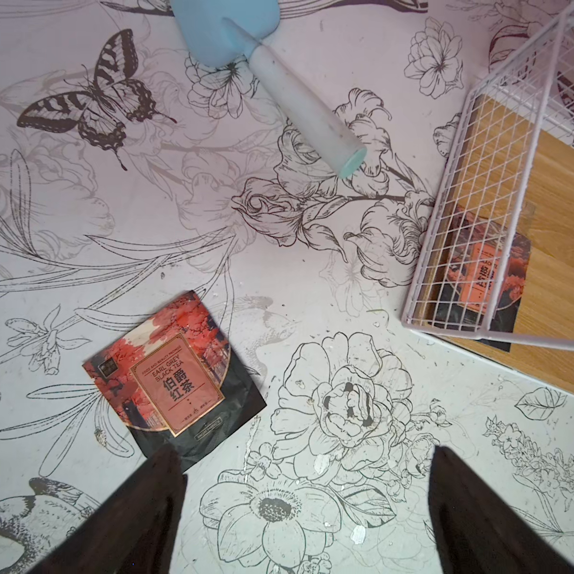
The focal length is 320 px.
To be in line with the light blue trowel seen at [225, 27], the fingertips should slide 2.3 in to the left.
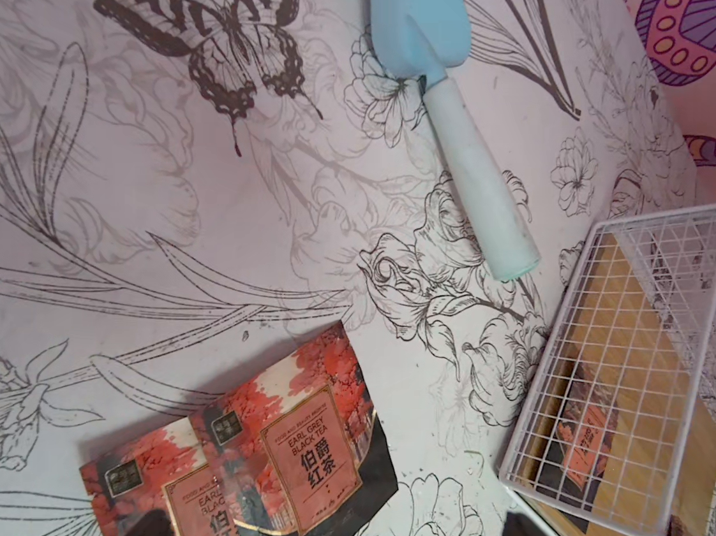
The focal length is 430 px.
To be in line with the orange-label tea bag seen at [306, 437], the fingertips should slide 0.6 in to the left.
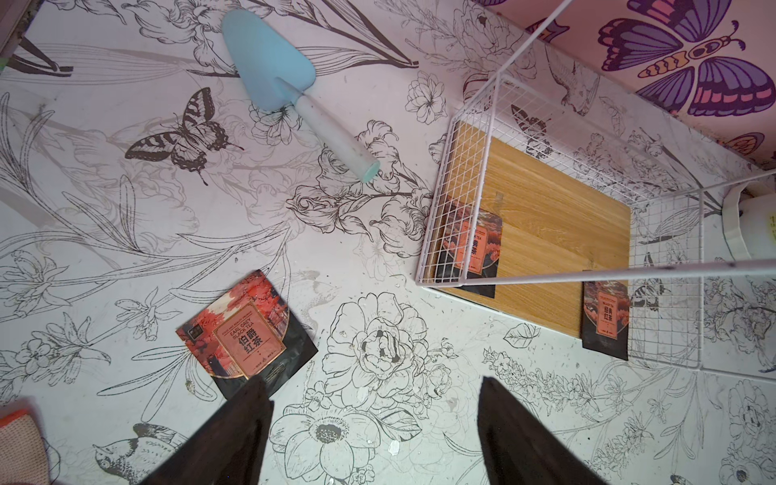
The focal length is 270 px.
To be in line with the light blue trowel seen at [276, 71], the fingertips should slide 3.9 in to the left.
